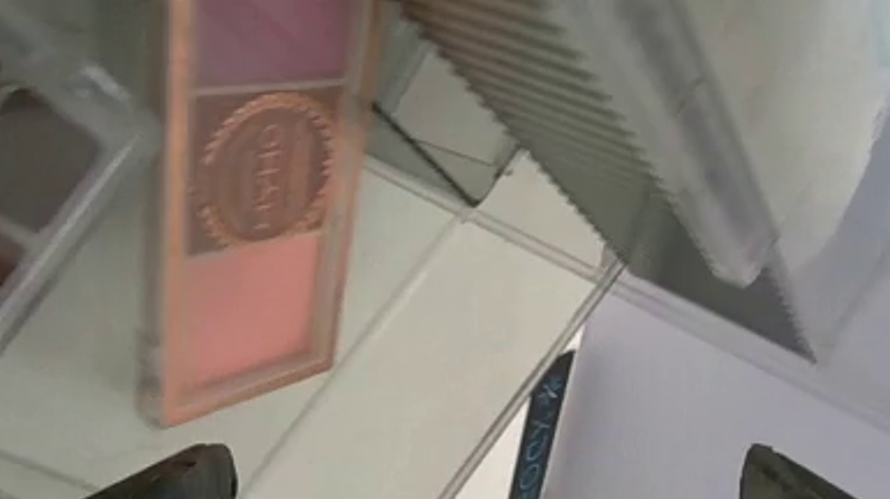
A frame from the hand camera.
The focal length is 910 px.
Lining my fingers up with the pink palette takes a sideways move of 4.0 cm left.
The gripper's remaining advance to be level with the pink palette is 6.3 cm.
